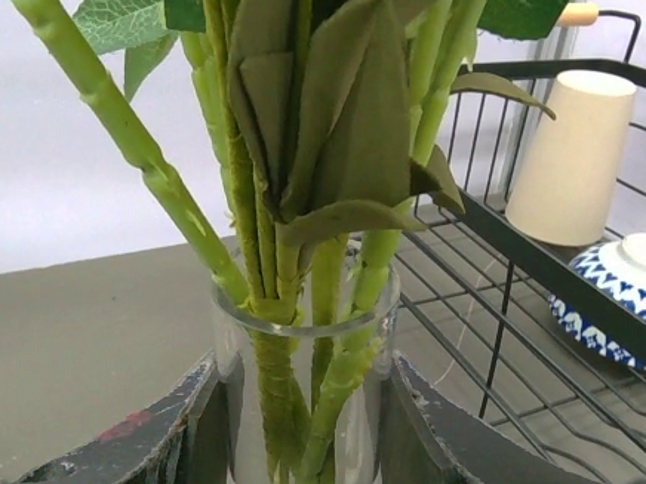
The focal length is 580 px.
Q: What's the distance to pixel 351,191 from the camera position?
1) 1.9 cm
2) 14.8 cm
3) 7.4 cm
4) 3.7 cm
A: 3) 7.4 cm
Q: What depth would a depth sensor at the camera report for pixel 159,332?
1) 41.6 cm
2) 85.0 cm
A: 1) 41.6 cm
Q: Which one is more in the foreground, pixel 221,24 or pixel 34,432?
1) pixel 34,432
2) pixel 221,24
A: 2) pixel 221,24
Q: I'd like to know the distance between pixel 140,55 and pixel 285,313.
1) 5.5 cm
2) 2.9 cm
3) 20.3 cm
4) 10.6 cm
A: 1) 5.5 cm
Q: Compute the norm of the vector from pixel 351,191 to pixel 221,24.
1) 2.6 cm
2) 1.3 cm
A: 1) 2.6 cm
